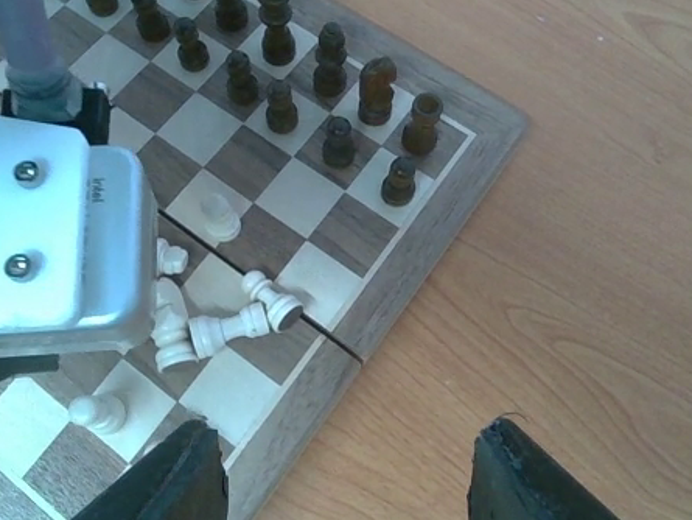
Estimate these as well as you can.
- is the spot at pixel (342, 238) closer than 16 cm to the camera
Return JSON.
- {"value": false}
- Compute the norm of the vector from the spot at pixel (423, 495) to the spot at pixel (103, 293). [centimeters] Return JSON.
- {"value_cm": 19.2}
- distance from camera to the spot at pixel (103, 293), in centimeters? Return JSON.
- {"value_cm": 12.0}
